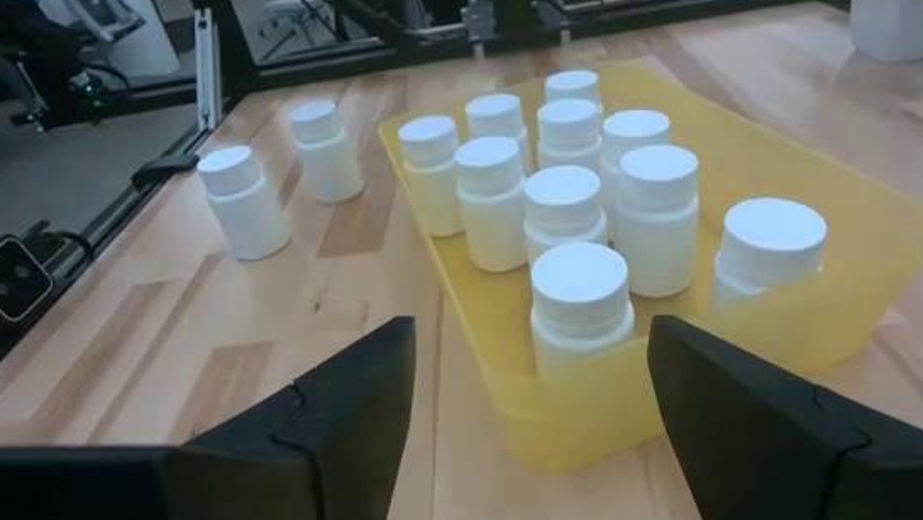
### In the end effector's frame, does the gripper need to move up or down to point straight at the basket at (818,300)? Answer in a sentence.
It's down in the gripper's frame.

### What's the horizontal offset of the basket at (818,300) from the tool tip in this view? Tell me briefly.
Maybe 11.2 cm to the right.

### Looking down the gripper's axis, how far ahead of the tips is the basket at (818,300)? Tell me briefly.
Around 8.3 cm to go.

